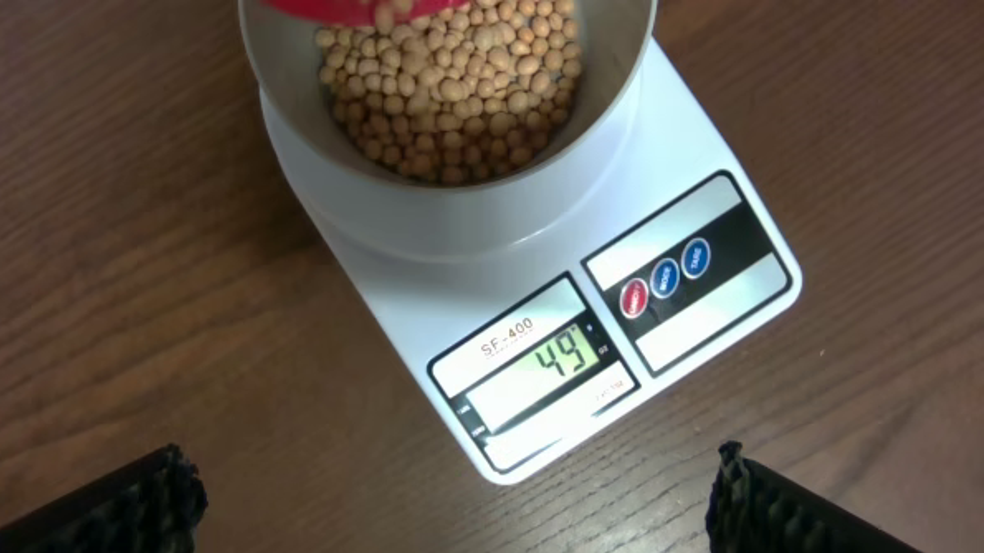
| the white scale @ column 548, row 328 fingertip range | 5 in. |
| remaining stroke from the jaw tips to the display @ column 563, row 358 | 4 in. |
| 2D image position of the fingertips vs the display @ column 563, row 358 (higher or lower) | Lower. |
